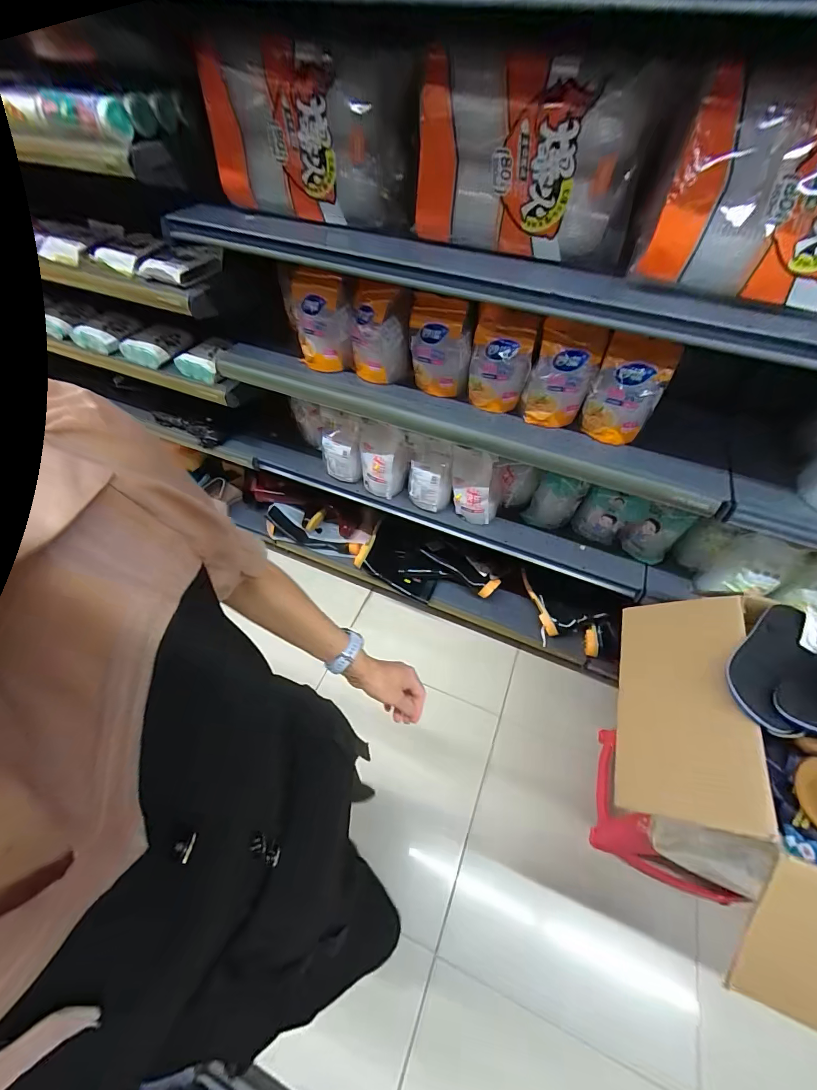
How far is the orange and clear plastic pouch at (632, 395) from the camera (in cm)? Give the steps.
Opposite edges: (650, 338), (606, 444)
True size ≈ 22.3 cm
Apparent size = √((650 - 606)² + (444 - 338)²) = 115 px
Focal length ≈ 400 px
Distance = focal length · true size / apparent size = 400 · 22.3 / 115 = 77.6 cm
